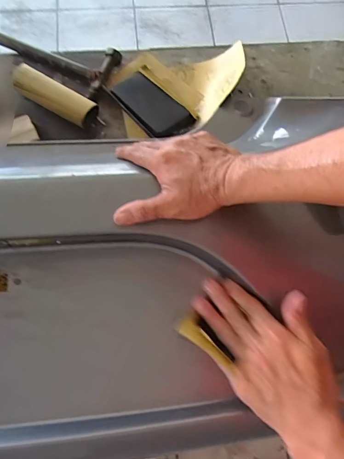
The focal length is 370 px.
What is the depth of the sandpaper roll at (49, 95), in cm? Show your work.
Edges: (12, 72), (95, 118)
Real size ~ 15.3 cm
Apparent size = sqrt((95 - 12)**2 + (118 - 72)**2) = 95 px
Depth = focal length * real size / apparent size = 370 * 15.3 / 95 = 59.6 cm
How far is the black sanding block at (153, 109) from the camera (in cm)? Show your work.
Edges: (126, 78), (182, 134)
Real size ~ 13.0 cm
Apparent size = sqrt((182 - 126)**2 + (134 - 78)**2) = 79 px
Depth = focal length * real size / apparent size = 370 * 13.0 / 79 = 60.9 cm
